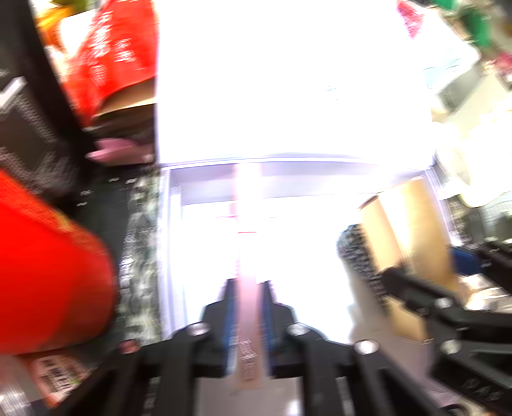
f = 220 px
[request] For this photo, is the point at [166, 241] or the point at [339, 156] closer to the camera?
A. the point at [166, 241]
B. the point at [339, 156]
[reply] A. the point at [166, 241]
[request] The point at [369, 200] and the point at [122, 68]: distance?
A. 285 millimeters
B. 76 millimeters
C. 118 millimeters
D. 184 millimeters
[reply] D. 184 millimeters
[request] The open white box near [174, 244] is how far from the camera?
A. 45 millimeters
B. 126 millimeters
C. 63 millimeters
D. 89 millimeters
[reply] B. 126 millimeters
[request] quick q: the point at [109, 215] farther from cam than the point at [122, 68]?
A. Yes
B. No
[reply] A. Yes
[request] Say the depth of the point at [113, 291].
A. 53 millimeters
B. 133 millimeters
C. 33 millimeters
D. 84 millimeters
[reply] B. 133 millimeters
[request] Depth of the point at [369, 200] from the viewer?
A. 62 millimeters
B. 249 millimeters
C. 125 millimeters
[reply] C. 125 millimeters
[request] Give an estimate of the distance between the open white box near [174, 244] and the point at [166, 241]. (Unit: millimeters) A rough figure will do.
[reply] 13 millimeters
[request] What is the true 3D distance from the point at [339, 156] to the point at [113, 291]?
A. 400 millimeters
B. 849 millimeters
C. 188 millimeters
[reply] C. 188 millimeters
